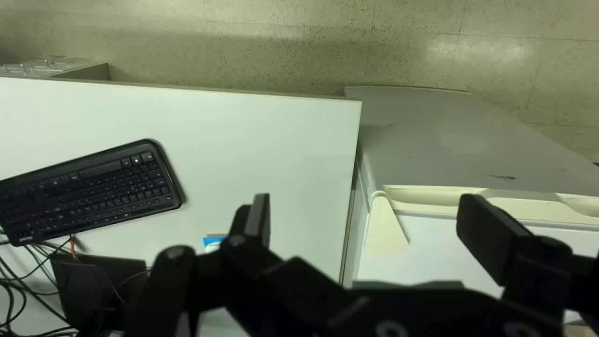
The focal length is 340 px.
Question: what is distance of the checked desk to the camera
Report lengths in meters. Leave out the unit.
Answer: Checked desk not visible.

